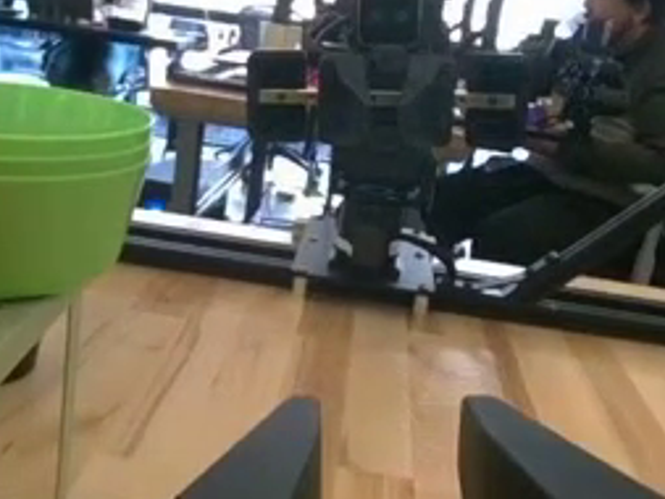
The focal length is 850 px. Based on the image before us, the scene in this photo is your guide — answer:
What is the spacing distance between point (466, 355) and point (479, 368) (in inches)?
0.92

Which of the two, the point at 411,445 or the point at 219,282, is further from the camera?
the point at 219,282

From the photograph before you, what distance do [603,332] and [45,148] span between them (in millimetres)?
608

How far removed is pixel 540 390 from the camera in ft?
2.056

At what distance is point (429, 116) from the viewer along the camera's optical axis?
58.9 centimetres

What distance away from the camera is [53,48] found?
167.82 inches

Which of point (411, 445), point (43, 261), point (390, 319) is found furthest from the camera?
point (390, 319)

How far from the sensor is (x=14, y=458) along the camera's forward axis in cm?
44.0

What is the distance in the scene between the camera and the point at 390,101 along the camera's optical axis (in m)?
0.591

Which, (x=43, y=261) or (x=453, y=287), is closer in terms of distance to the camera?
(x=43, y=261)

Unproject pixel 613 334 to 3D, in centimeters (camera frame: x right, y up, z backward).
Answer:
(25.0, -7.7, -76.0)

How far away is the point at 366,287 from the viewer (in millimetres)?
752

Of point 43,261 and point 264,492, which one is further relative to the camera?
point 43,261

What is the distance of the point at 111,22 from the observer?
4068 millimetres

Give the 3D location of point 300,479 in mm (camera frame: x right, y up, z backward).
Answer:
(-3, -22, -81)

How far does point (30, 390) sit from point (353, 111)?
0.907 ft

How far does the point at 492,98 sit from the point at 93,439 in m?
0.358

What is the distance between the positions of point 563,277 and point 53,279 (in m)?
0.565

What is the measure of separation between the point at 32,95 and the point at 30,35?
425.3cm

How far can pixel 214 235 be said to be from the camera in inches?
32.68

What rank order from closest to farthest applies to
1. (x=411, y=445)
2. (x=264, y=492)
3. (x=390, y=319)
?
(x=264, y=492), (x=411, y=445), (x=390, y=319)

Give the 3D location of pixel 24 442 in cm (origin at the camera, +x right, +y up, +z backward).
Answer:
(-16.8, -10.5, -45.5)

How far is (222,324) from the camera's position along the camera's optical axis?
662 millimetres
